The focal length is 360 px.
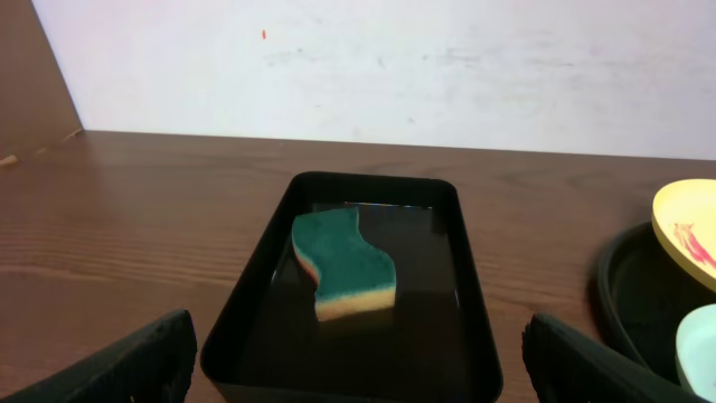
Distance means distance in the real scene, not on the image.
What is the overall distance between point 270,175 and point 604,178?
48.4 cm

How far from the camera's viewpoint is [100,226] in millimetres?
405

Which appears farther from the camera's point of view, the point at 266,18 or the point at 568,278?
the point at 266,18

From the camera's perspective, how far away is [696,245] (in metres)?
0.359

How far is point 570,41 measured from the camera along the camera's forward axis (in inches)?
20.16

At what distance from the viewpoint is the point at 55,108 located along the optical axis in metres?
0.597

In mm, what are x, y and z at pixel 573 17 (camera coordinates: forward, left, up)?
(496, -294, 256)

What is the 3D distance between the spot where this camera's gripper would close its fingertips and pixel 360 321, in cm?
21.3

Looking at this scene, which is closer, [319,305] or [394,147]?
[319,305]

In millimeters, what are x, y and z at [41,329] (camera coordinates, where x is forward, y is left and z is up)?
(288, 255, -102)

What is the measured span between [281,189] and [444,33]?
322mm

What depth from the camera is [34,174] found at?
20.06 inches

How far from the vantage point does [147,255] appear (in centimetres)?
36.4

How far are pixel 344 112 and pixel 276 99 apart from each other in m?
0.111

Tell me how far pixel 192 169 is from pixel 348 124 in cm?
25.0

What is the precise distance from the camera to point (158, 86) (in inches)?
23.44

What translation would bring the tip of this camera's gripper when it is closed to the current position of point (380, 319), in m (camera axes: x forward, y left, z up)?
(0.205, -0.018, -0.063)

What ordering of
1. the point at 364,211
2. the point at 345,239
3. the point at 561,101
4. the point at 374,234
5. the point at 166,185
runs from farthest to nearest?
the point at 561,101
the point at 166,185
the point at 364,211
the point at 374,234
the point at 345,239

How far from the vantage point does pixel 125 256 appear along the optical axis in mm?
362

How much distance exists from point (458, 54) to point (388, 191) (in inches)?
10.03

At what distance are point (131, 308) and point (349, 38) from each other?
0.440m

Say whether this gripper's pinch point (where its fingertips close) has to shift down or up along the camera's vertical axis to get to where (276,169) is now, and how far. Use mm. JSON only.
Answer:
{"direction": "up", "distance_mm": 82}

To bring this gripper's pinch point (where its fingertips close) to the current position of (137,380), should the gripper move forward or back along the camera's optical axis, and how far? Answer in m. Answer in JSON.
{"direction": "back", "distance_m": 0.020}

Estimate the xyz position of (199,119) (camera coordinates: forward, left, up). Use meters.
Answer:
(0.620, 0.276, 0.143)

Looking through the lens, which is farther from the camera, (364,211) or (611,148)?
(611,148)

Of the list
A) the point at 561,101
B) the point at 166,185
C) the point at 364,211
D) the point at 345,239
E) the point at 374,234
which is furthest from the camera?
the point at 561,101

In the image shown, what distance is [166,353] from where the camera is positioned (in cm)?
8.6
